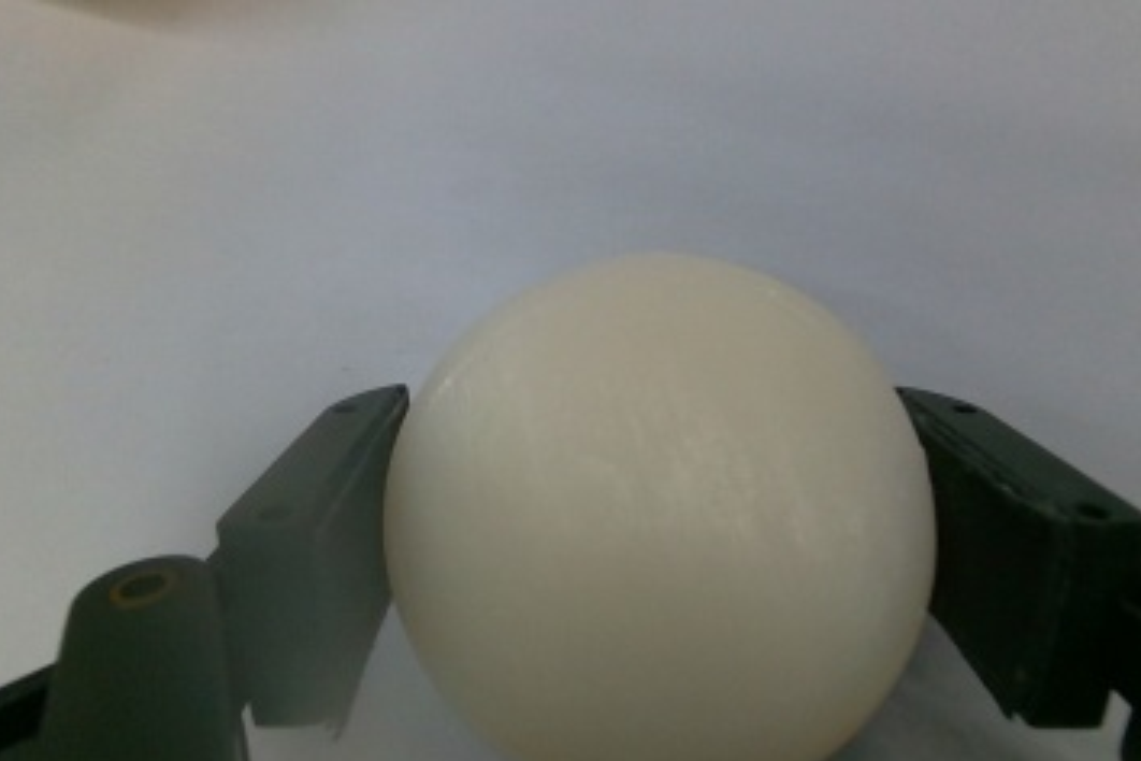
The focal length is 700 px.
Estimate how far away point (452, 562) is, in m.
0.07
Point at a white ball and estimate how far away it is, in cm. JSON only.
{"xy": [659, 504], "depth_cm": 7.0}
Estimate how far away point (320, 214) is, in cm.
14.8
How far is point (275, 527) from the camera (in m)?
0.07
